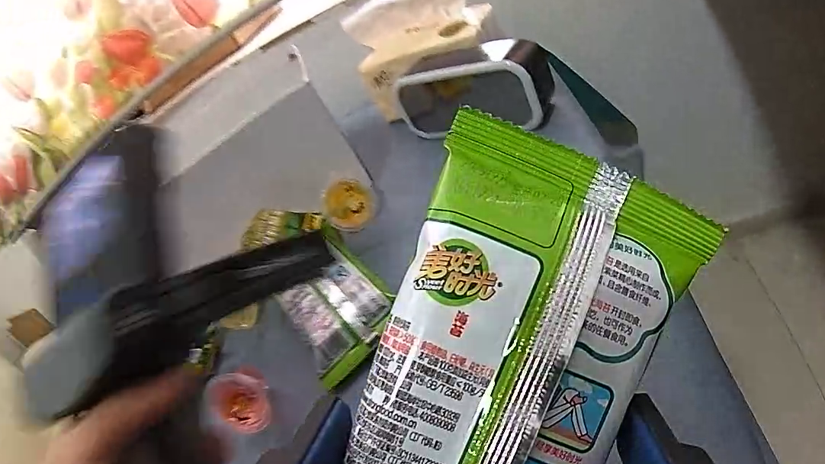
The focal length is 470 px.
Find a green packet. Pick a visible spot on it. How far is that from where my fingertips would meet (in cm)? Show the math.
Where the fingertips would meet: at (484, 408), depth ≈ 12.9 cm
Green packet: at (549, 271), depth ≈ 10.7 cm
Ahead = object depth - fingertip depth = 10.7 - 12.9 = -2.2 cm
Right of the fingertips ≈ 1.5 cm
Down from the fingertips ≈ -3.8 cm
Distance = √(ahead² + right² + down²) = √((-2.2)² + 1.5² + (-3.8)²) = 4.6 cm
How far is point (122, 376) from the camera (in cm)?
11.8
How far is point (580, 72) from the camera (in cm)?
64.5
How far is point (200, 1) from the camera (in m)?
0.478
